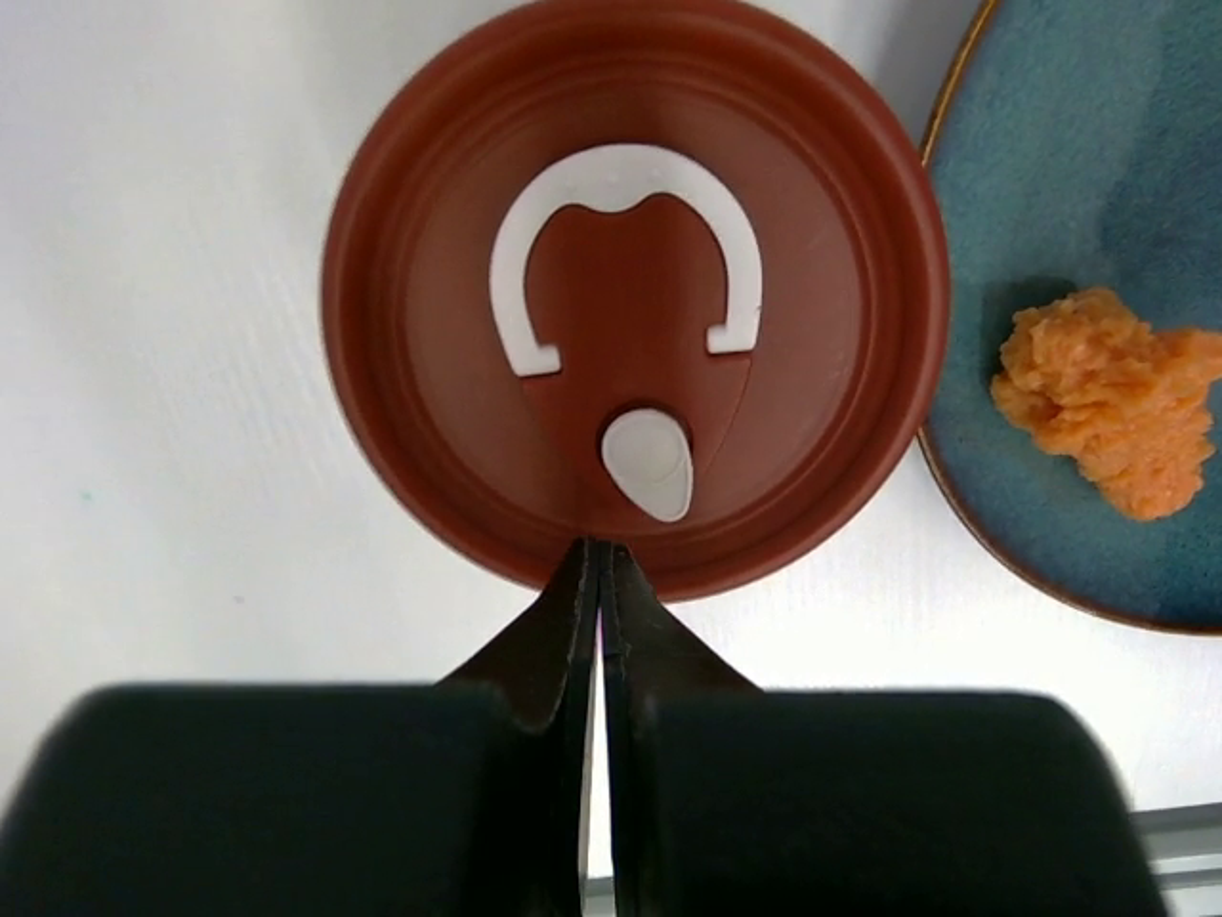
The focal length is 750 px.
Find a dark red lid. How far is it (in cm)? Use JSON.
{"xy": [739, 186], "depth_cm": 13.1}
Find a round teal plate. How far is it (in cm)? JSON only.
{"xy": [1075, 138], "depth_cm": 16.6}
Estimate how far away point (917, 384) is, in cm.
14.1
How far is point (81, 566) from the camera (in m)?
0.233
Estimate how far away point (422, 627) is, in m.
0.241
